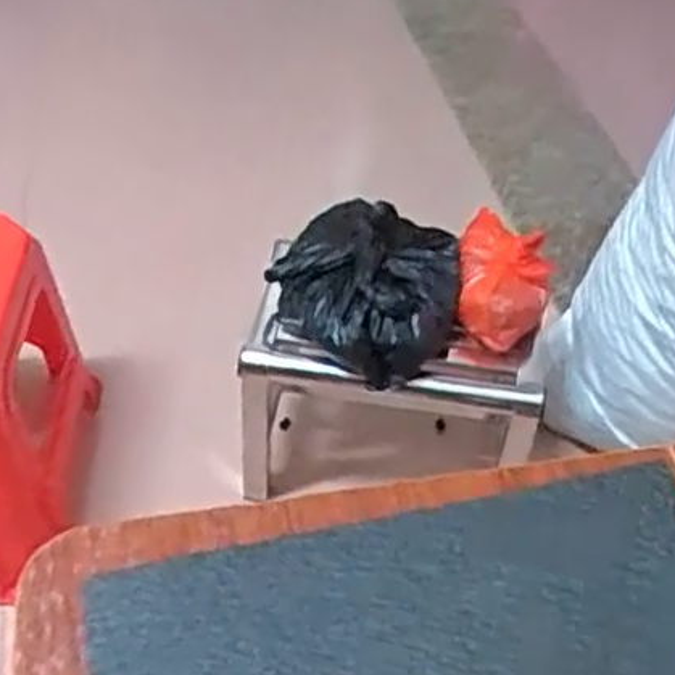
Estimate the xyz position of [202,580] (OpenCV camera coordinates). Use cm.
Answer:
(-5.1, 9.2, 37.4)

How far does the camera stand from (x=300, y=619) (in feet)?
1.195

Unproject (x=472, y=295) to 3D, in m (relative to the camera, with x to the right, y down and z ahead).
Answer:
(0.136, -0.042, 0.968)

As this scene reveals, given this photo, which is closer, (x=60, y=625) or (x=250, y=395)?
(x=60, y=625)

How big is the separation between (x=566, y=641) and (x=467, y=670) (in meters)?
0.039

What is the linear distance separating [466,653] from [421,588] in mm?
30

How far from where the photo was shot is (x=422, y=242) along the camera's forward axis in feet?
3.247

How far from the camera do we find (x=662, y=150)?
2.941 ft

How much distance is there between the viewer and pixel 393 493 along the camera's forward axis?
1.351 ft

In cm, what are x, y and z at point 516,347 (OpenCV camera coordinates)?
(18.0, 0.9, 96.8)

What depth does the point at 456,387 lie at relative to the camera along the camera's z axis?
3.038ft

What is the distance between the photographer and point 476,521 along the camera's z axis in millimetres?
399

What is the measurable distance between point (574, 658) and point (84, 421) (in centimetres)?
88.3

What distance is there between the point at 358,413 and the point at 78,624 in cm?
78.8

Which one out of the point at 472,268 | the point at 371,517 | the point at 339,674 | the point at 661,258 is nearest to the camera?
the point at 339,674

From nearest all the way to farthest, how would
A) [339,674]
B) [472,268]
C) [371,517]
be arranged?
[339,674]
[371,517]
[472,268]

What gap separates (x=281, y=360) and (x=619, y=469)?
0.550m

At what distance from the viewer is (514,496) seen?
412 millimetres

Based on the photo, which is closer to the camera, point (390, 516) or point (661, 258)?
point (390, 516)

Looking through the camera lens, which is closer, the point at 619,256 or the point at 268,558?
the point at 268,558

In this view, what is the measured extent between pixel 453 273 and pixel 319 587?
0.634m

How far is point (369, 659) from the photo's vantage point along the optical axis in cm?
35.6

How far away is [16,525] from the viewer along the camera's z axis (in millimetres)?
964
